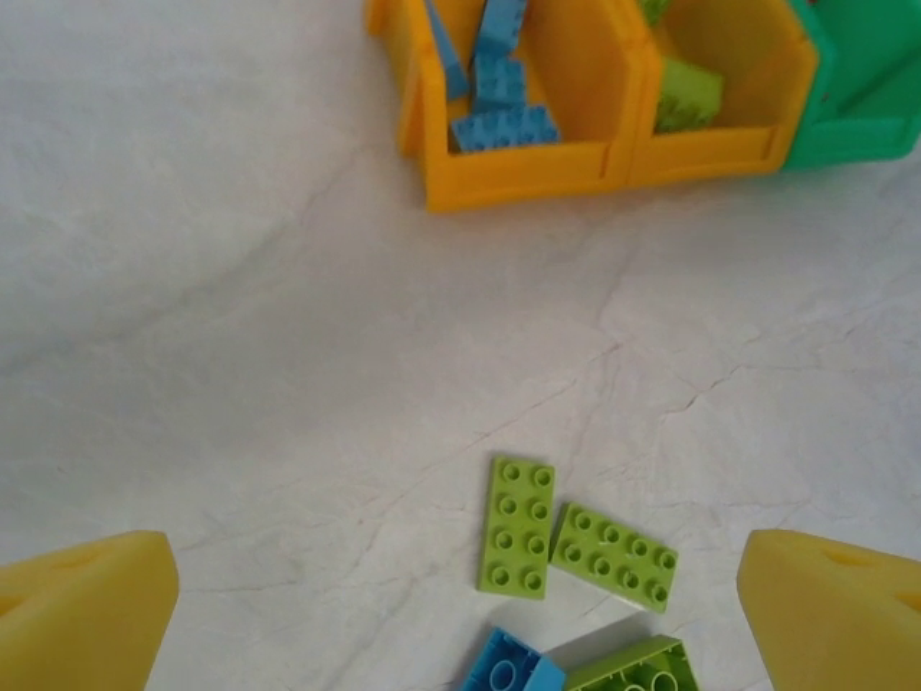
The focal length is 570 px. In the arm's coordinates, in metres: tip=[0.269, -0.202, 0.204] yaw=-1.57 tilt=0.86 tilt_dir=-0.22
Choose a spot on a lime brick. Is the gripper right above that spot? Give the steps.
Lime brick: pixel (688, 94)
Going straight down, the gripper lands at: (354, 569)
Gap right in the picture ≈ 0.190 m
Gap up in the picture ≈ 0.281 m
Picture right, in the arm's axes = (cos(yaw), sin(yaw)) = (cos(-1.57), sin(-1.57)) = (0.001, -1.000)
Picture up, in the arm's axes = (-sin(yaw), cos(yaw)) = (1.000, 0.001)
Move = gap right · picture right + gap up · picture up = 0.190 · (0.001, -1.000) + 0.281 · (1.000, 0.001) = (0.281, -0.190) m
Goal = tip + move = (0.269, -0.202) + (0.281, -0.190) = (0.550, -0.392) m
Length of the move = √(0.281² + (-0.190)²) = 0.339 m
Lined up (within 0.02 m)? 0.339 ≥ 0.02, so no
